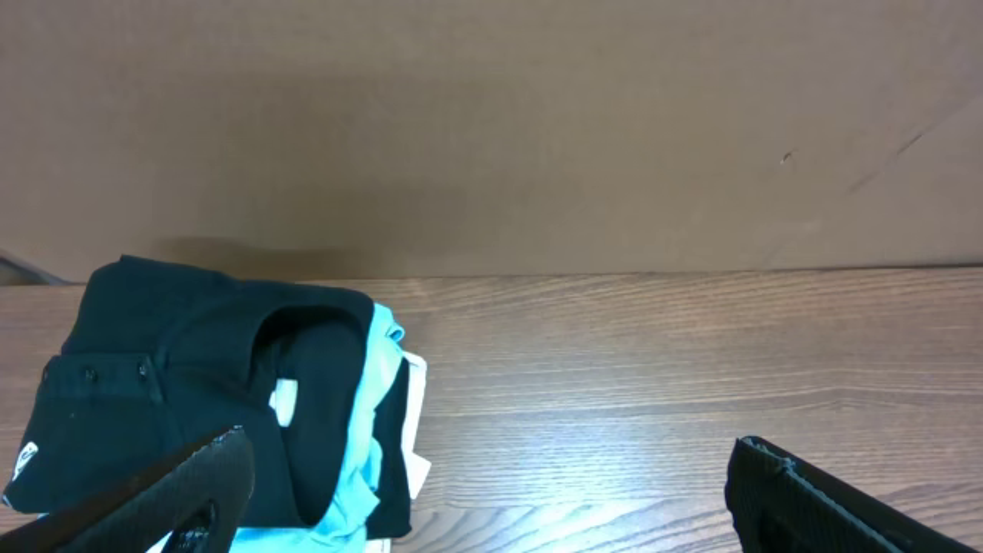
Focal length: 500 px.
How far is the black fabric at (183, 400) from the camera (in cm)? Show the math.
Actual span ≈ 19.7 cm
Opposite edges: (43, 379), (346, 425)
Span in pixels = √((346 − 43)² + (425 − 379)²) = 306 px
Depth = focal length × actual span ÷ span in pixels = 500 × 19.7 ÷ 306 = 32.2 cm
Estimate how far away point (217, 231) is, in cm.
47.3
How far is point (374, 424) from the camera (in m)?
0.412
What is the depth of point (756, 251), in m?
0.574
